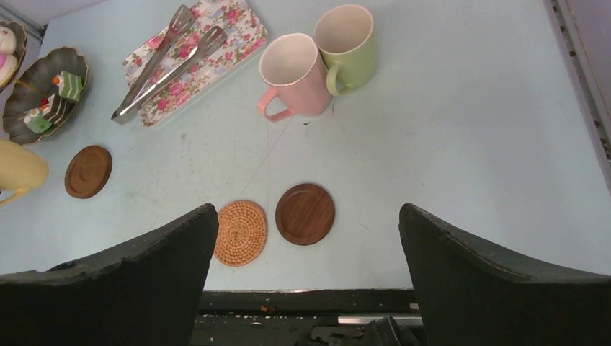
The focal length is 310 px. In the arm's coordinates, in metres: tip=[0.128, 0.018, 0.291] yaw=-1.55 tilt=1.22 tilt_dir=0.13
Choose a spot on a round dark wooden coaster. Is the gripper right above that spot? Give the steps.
Round dark wooden coaster: at (306, 208)
Going straight down, the gripper lands at: (374, 252)
Gap right in the picture ≈ -0.092 m
Gap up in the picture ≈ 0.065 m
Picture right, in the arm's axes = (cos(yaw), sin(yaw)) = (cos(-1.55), sin(-1.55)) = (0.021, -1.000)
Picture up, in the arm's axes = (-sin(yaw), cos(yaw)) = (1.000, 0.021)
Move = gap right × picture right + gap up × picture up = -0.092 × (0.021, -1.000) + 0.065 × (1.000, 0.021) = (0.063, 0.093) m
New position = tip + move = (0.128, 0.018) + (0.063, 0.093) = (0.191, 0.111) m
Length of the move = √(0.063² + 0.093²) = 0.112 m
Lined up (within 0.02 m)? 0.112 ≥ 0.02, so no
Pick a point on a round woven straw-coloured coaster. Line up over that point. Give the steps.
Round woven straw-coloured coaster: at (243, 225)
Going straight down, the gripper lands at: (374, 252)
Gap right in the picture ≈ -0.194 m
Gap up in the picture ≈ 0.046 m
Picture right, in the arm's axes = (cos(yaw), sin(yaw)) = (cos(-1.55), sin(-1.55)) = (0.021, -1.000)
Picture up, in the arm's axes = (-sin(yaw), cos(yaw)) = (1.000, 0.021)
Move = gap right × picture right + gap up × picture up = -0.194 × (0.021, -1.000) + 0.046 × (1.000, 0.021) = (0.042, 0.195) m
New position = tip + move = (0.128, 0.018) + (0.042, 0.195) = (0.170, 0.213) m
Length of the move = √(0.042² + 0.195²) = 0.199 m
Already lined up (within 0.02 m)? 0.199 ≥ 0.02, so no
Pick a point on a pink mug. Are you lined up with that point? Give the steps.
Pink mug: at (291, 65)
Going straight down, the gripper lands at: (374, 252)
Gap right in the picture ≈ -0.089 m
Gap up in the picture ≈ 0.257 m
Picture right, in the arm's axes = (cos(yaw), sin(yaw)) = (cos(-1.55), sin(-1.55)) = (0.021, -1.000)
Picture up, in the arm's axes = (-sin(yaw), cos(yaw)) = (1.000, 0.021)
Move = gap right × picture right + gap up × picture up = -0.089 × (0.021, -1.000) + 0.257 × (1.000, 0.021) = (0.255, 0.094) m
New position = tip + move = (0.128, 0.018) + (0.255, 0.094) = (0.383, 0.112) m
Length of the move = √(0.255² + 0.094²) = 0.272 m
Lined up (within 0.02 m)? 0.272 ≥ 0.02, so no
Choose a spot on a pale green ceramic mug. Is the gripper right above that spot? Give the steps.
Pale green ceramic mug: at (344, 35)
Going straight down, the gripper lands at: (374, 252)
Gap right in the picture ≈ -0.012 m
Gap up in the picture ≈ 0.299 m
Picture right, in the arm's axes = (cos(yaw), sin(yaw)) = (cos(-1.55), sin(-1.55)) = (0.021, -1.000)
Picture up, in the arm's axes = (-sin(yaw), cos(yaw)) = (1.000, 0.021)
Move = gap right × picture right + gap up × picture up = -0.012 × (0.021, -1.000) + 0.299 × (1.000, 0.021) = (0.299, 0.018) m
New position = tip + move = (0.128, 0.018) + (0.299, 0.018) = (0.427, 0.036) m
Length of the move = √(0.299² + 0.018²) = 0.300 m
Lined up (within 0.02 m)? 0.300 ≥ 0.02, so no
